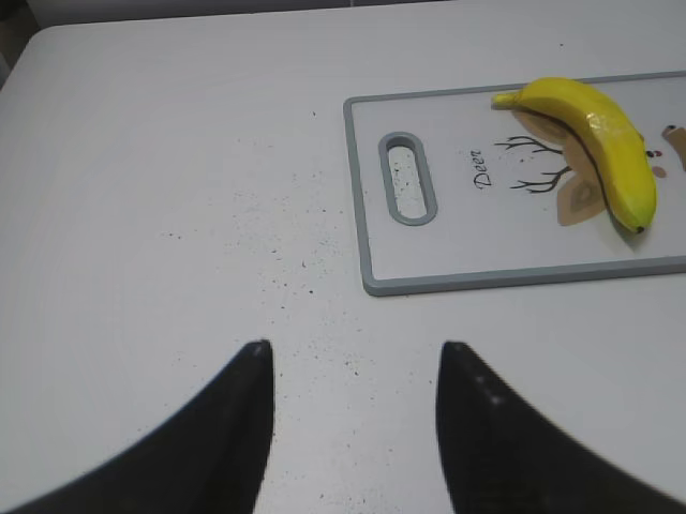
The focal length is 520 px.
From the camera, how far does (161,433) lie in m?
0.08

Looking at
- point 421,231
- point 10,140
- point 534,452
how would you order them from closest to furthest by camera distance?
point 534,452, point 421,231, point 10,140

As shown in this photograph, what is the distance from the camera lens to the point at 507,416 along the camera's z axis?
0.09m

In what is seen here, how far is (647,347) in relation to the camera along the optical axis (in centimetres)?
35.2

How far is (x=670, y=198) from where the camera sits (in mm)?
424

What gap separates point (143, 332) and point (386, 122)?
0.927 ft

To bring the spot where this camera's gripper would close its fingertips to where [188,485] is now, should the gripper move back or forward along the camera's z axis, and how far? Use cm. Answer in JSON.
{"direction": "back", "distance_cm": 4.2}

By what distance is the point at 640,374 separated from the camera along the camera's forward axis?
1.117 feet

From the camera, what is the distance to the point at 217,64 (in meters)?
0.57

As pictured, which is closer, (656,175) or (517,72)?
(656,175)

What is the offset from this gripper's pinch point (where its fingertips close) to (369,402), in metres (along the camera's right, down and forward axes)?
(0.013, 0.070, 0.216)

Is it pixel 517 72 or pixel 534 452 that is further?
pixel 517 72

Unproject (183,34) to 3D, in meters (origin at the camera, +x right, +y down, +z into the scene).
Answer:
(-0.186, -0.239, 0.609)

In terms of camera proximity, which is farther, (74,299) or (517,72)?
(517,72)

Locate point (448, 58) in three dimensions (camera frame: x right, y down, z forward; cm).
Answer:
(10.9, -19.5, 56.1)

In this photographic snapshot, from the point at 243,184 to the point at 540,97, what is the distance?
0.897 ft

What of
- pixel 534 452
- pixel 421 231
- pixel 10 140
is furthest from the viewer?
pixel 10 140

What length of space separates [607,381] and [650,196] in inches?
5.60

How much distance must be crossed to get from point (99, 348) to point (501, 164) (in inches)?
13.69

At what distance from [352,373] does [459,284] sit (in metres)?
0.10

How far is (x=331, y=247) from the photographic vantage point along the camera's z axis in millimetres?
414

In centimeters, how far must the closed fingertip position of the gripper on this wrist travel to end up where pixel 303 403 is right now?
23.1

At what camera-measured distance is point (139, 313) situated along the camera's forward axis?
0.38 m

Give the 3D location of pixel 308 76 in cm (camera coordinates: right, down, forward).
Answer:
(-4.0, -17.3, 55.2)

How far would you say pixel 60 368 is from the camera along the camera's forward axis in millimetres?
359

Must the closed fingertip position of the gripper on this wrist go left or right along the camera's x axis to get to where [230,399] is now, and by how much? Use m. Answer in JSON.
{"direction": "left", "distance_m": 0.023}

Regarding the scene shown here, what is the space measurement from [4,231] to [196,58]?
0.27 metres
